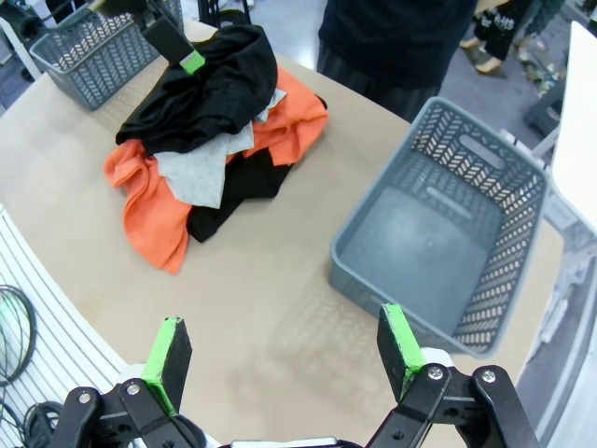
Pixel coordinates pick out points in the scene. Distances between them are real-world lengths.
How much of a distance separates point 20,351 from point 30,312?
0.092m

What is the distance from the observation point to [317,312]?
1.478 ft

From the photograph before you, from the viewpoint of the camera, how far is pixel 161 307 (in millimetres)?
442

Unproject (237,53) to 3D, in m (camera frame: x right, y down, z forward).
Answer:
(-0.083, -0.236, 0.407)

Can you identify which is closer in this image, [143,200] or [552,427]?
[143,200]

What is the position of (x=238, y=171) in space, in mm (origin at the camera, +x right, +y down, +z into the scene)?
(-88, -86, 485)

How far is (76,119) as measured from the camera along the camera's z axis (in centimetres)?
56.1

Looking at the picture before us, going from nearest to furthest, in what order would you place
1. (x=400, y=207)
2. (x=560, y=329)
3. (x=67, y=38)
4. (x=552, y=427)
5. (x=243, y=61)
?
(x=243, y=61) → (x=400, y=207) → (x=67, y=38) → (x=552, y=427) → (x=560, y=329)

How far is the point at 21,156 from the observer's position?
1.733ft

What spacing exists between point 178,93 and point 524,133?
6.988ft

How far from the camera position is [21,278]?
22.65 inches

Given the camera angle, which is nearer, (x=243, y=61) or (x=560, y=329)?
(x=243, y=61)

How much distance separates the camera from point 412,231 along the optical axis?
495mm

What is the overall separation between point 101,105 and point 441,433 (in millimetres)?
827

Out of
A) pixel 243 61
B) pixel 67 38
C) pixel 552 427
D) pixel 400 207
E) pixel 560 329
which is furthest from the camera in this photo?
pixel 560 329

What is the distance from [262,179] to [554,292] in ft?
5.257

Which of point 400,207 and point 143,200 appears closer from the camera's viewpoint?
point 143,200

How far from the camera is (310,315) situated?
0.448 meters

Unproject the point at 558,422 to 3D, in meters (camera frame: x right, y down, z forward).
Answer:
(1.275, 0.943, 1.112)

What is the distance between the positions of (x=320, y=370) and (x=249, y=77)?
1.290 feet

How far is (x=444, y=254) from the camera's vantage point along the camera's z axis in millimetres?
485

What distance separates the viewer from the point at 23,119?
1.850 ft

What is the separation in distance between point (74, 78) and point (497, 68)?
254.2 cm
